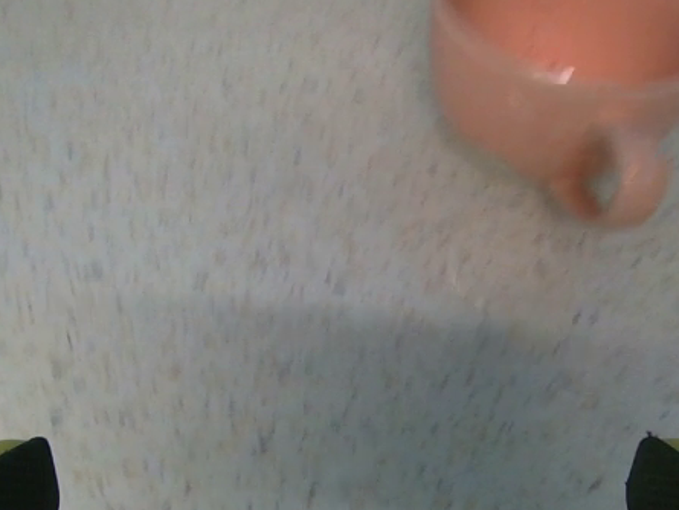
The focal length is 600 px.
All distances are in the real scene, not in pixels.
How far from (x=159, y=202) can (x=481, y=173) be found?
0.148 m

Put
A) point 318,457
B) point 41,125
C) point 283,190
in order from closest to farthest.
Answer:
point 318,457
point 283,190
point 41,125

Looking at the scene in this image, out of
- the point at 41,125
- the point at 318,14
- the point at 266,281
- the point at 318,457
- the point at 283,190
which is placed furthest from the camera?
the point at 318,14

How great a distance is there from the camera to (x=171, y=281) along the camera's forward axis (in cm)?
24.2

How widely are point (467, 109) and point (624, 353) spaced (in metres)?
0.113

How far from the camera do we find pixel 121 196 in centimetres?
26.7

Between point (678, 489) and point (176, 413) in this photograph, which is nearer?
point (678, 489)

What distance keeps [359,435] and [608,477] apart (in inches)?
3.33

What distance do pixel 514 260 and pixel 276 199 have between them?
0.107m

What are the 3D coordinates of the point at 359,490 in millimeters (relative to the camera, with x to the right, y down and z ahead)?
(6, 78, 197)

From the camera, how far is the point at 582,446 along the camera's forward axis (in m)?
0.208

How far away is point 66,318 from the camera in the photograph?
231 mm

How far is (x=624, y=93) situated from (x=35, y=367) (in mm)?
230

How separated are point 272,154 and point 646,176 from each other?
0.528ft

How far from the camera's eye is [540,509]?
0.195 metres

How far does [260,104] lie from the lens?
30.5cm

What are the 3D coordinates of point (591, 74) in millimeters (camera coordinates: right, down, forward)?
(115, -83, 273)

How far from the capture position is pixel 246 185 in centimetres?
27.3

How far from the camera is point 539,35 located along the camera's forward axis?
27.5cm

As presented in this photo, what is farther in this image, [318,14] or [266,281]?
[318,14]

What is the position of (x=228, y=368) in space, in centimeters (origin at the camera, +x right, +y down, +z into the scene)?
(-4.1, 4.2, 22.1)

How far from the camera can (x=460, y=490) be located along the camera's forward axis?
0.650ft

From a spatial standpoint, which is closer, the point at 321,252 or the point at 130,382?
the point at 130,382
